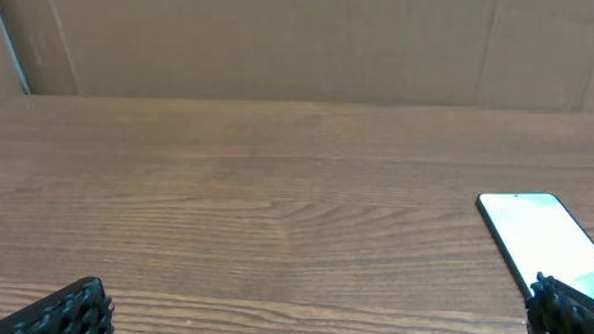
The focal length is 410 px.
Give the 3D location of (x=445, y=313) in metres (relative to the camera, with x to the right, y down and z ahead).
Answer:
(0.105, 0.103, 0.292)

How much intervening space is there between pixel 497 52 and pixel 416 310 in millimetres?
414

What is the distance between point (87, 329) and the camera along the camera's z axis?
3.47 inches

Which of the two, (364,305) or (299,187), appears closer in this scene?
(364,305)

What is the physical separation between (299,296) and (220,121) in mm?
329

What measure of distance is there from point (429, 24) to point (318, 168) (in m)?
0.264

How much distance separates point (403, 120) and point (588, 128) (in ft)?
0.777

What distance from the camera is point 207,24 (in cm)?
60.5

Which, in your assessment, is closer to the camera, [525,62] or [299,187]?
[299,187]

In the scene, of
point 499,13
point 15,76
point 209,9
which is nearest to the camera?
point 499,13

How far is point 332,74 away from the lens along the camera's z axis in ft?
1.998

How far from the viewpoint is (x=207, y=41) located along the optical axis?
0.618 meters

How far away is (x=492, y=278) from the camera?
315mm

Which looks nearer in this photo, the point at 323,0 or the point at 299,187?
the point at 299,187

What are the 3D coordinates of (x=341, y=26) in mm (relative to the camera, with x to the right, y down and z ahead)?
(62, -198, 571)

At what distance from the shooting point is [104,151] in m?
0.513

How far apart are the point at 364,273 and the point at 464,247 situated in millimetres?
93

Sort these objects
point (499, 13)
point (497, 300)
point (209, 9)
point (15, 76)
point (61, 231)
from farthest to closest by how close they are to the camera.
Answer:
point (15, 76) → point (209, 9) → point (499, 13) → point (61, 231) → point (497, 300)

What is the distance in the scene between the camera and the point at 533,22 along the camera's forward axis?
52.7 centimetres

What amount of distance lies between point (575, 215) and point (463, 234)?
11.6 centimetres

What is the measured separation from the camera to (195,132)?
1.800 ft

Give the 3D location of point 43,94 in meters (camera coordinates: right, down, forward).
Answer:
(-0.452, -0.130, 0.743)

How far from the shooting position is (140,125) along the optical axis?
1.884 feet
